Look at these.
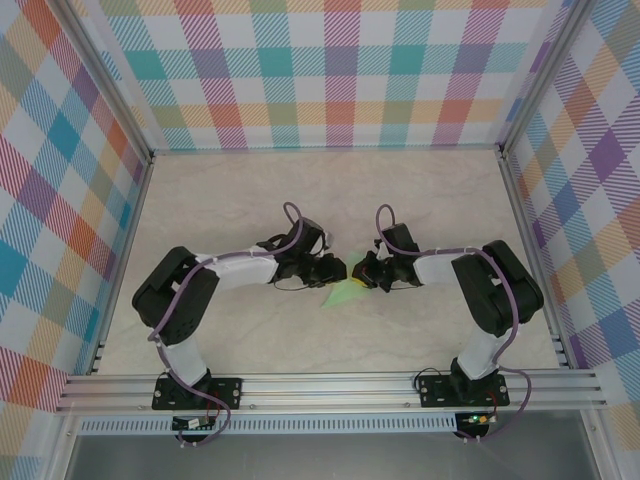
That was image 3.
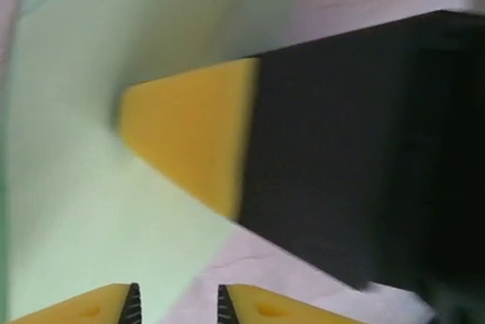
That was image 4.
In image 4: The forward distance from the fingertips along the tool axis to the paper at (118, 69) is 5.2 centimetres.
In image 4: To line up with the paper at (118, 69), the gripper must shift left.
